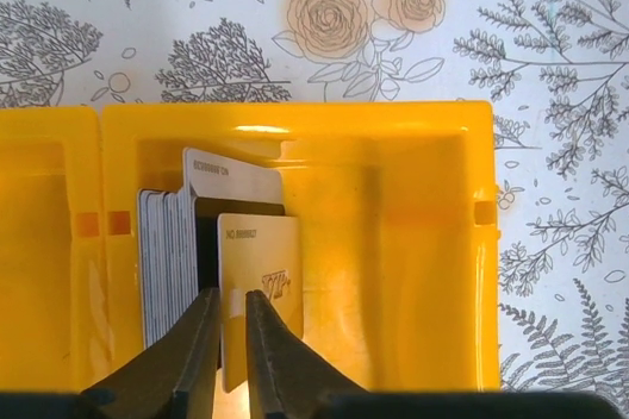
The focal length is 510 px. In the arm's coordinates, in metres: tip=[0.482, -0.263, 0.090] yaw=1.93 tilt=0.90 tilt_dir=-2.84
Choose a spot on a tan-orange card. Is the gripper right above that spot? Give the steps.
Tan-orange card: pixel (257, 237)
Going straight down, the gripper lands at: (220, 279)
Gap right in the image ~ 0.010 m
Gap up in the image ~ 0.019 m
Image right, in the arm's axes = (cos(yaw), sin(yaw)) = (cos(1.93), sin(1.93)) = (-0.352, 0.936)
Image up, in the arm's axes = (-sin(yaw), cos(yaw)) = (-0.936, -0.352)
Move = gap right * image right + gap up * image up = 0.010 * (-0.352, 0.936) + 0.019 * (-0.936, -0.352) = (-0.021, 0.003) m
Target = tip + move = (0.482, -0.263) + (-0.021, 0.003) = (0.461, -0.260) m
Distance to move = sqrt((-0.021)**2 + 0.003**2) = 0.021 m
Lined up (within 0.02 m)? 0.021 >= 0.02, so no
